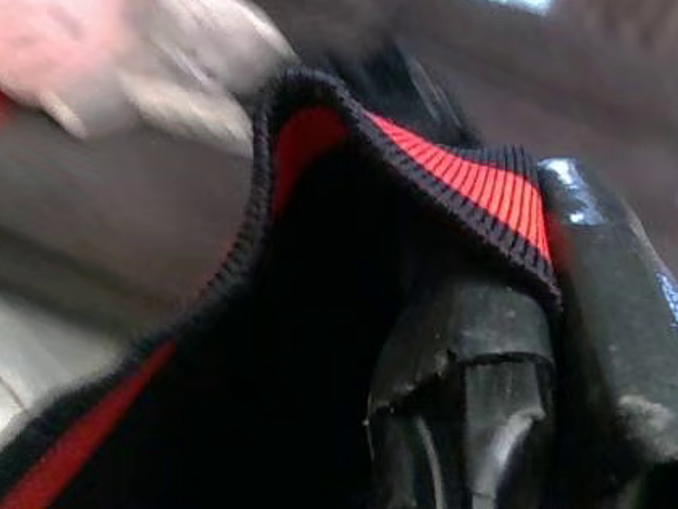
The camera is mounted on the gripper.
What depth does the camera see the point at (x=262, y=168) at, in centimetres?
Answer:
7.2 cm
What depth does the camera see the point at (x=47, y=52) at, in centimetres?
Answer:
107.0 cm
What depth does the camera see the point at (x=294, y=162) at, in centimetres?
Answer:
7.1 cm
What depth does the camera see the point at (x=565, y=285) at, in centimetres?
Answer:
6.0 cm
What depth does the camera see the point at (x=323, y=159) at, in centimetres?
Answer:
7.1 cm
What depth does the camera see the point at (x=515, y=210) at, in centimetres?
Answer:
6.8 cm
